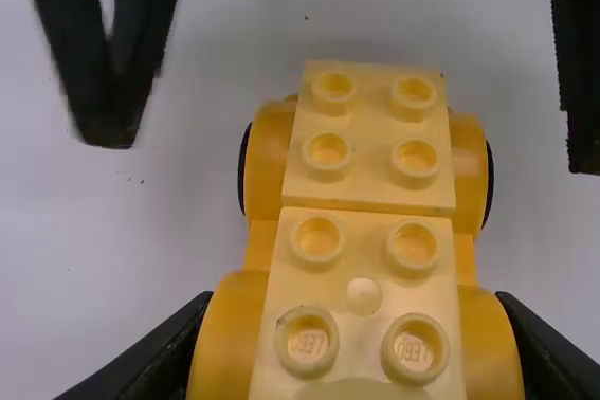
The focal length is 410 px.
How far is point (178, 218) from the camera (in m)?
0.120
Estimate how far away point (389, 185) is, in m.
0.077
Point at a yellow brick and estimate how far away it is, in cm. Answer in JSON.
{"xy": [332, 359], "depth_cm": 5.9}
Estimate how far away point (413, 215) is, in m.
0.076
